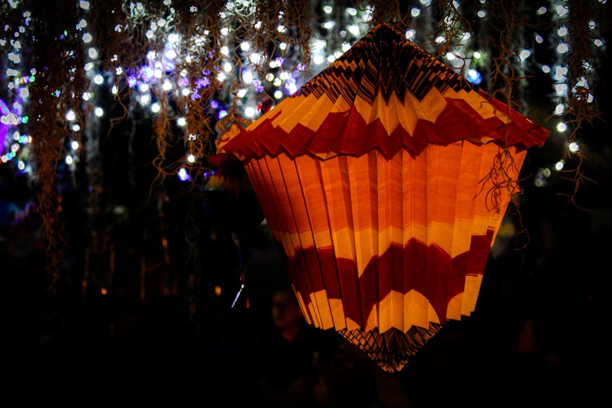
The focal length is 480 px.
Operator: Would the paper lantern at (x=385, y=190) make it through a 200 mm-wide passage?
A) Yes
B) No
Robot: B
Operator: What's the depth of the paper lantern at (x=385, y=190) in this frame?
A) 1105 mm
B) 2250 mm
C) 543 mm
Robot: C
